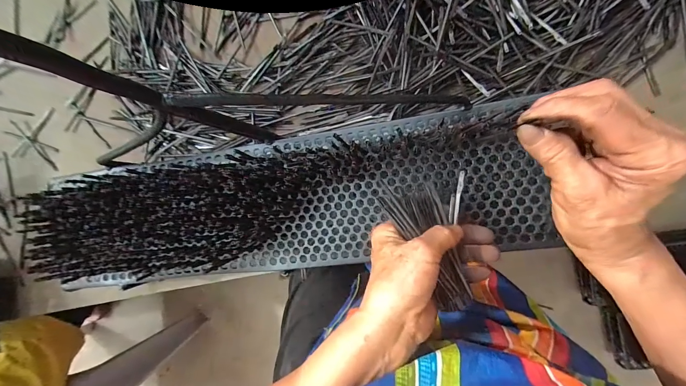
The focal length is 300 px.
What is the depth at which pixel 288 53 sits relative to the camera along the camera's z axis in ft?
1.32

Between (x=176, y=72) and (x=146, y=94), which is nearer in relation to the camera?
(x=146, y=94)

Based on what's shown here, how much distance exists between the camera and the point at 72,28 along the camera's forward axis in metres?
0.46

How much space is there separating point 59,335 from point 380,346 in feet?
2.50

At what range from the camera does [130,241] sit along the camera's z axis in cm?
31.2

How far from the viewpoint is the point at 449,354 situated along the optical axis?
9.46 inches

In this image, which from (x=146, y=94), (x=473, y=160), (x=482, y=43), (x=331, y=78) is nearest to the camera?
(x=146, y=94)

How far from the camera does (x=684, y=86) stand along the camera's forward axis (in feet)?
1.11

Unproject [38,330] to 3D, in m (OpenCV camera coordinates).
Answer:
(-0.585, 0.264, 0.581)

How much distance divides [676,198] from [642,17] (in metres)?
0.74

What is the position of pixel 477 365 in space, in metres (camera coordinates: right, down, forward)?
(0.105, 0.135, 0.236)

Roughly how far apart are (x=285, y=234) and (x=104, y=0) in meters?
0.45

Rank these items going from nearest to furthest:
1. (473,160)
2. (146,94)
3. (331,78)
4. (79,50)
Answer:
1. (146,94)
2. (473,160)
3. (331,78)
4. (79,50)

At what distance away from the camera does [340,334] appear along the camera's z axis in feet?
0.77

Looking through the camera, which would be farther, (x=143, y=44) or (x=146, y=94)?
(x=143, y=44)

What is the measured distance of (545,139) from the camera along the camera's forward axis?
0.20 metres

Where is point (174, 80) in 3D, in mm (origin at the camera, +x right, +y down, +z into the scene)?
(-234, -156, 420)

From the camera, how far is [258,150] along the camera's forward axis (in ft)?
1.11

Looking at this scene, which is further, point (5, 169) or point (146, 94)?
point (5, 169)

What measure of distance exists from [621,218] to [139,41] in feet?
1.89

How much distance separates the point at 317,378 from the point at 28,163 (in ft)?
1.90

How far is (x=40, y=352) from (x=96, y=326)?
1.957ft

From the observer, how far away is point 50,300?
496 mm
